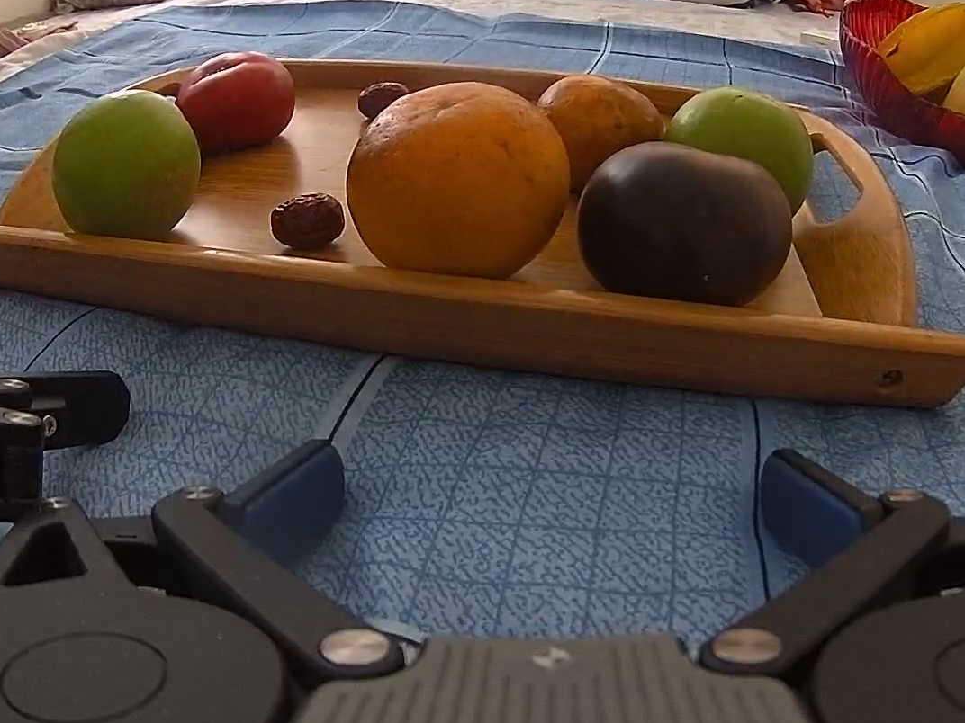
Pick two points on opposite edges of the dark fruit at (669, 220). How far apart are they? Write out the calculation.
Real span ≈ 6.4 cm
Opposite edges: (577, 209), (792, 235)
Span in pixels = √((792 − 577)² + (235 − 209)²) = 217 px
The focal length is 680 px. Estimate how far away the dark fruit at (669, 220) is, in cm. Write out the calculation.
Depth = focal length × real span / span in pixels = 680 × 6.4 / 217 = 20.1 cm
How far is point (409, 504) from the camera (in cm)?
14.4
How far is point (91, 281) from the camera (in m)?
0.189
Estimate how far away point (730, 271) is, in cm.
18.2
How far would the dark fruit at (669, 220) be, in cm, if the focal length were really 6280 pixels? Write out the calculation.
Depth = focal length × real span / span in pixels = 6280 × 6.4 / 217 = 185.2 cm
